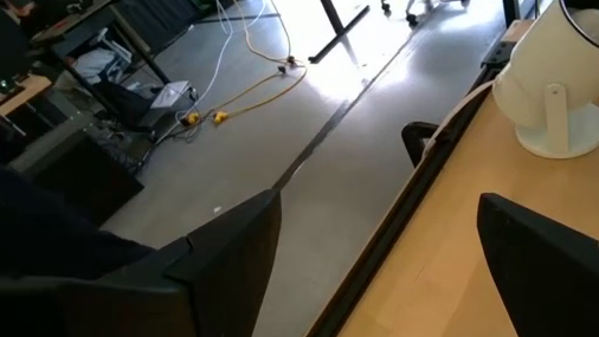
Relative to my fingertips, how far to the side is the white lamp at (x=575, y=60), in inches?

Estimate: 8.4 inches right.

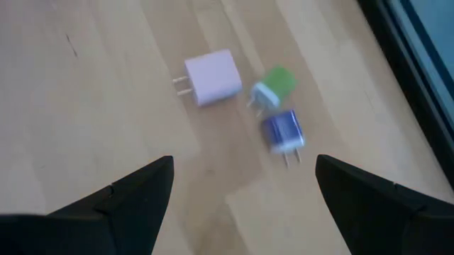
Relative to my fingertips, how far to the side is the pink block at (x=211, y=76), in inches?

Estimate: 0.9 inches left.

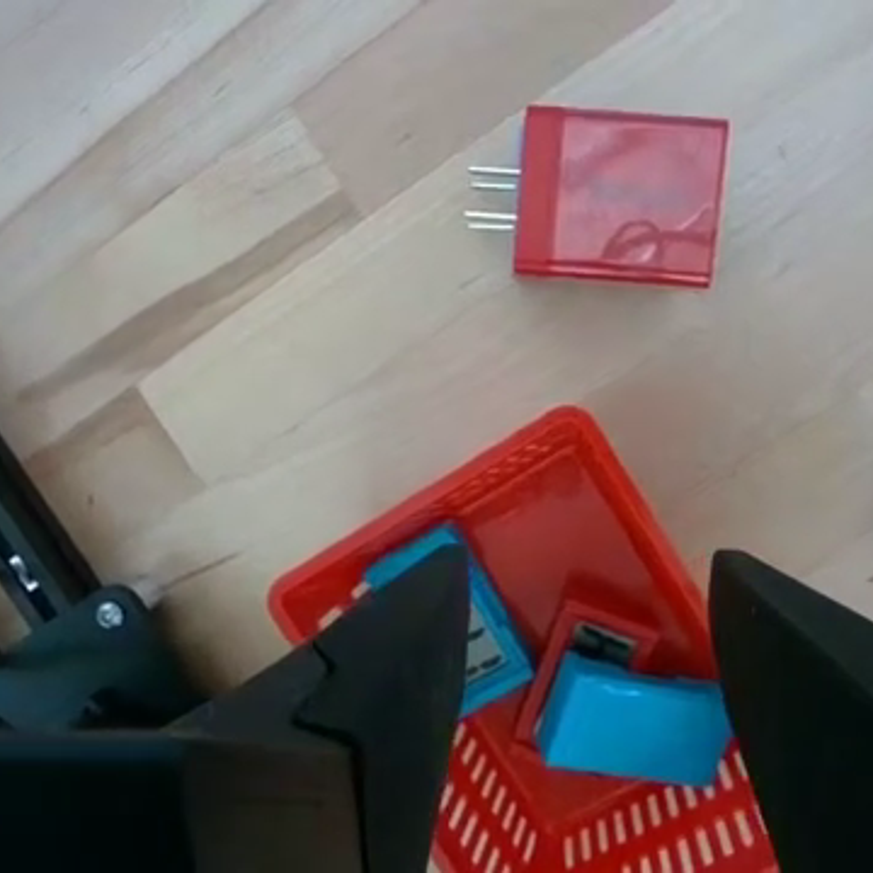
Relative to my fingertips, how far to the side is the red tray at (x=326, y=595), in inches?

Estimate: 2.8 inches left.

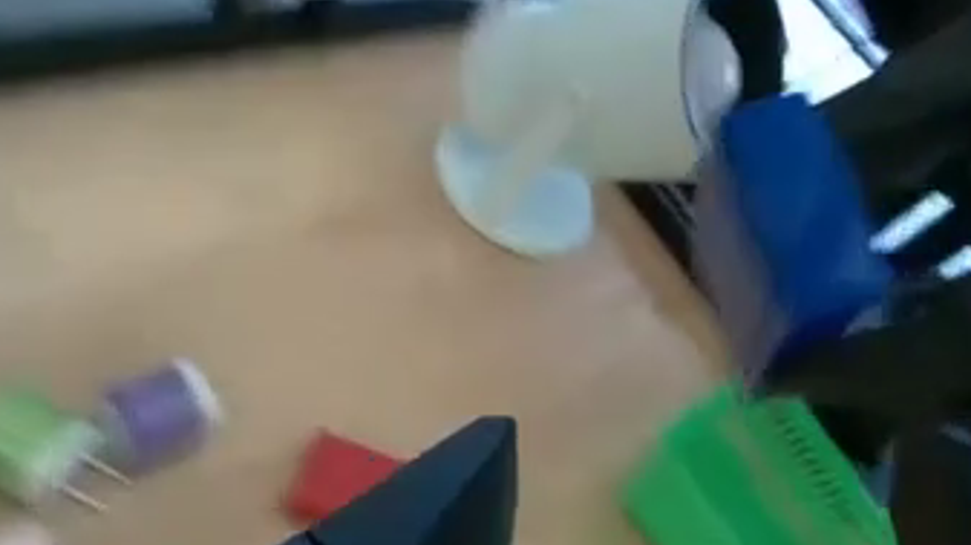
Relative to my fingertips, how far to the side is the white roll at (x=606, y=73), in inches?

Estimate: 0.6 inches left.

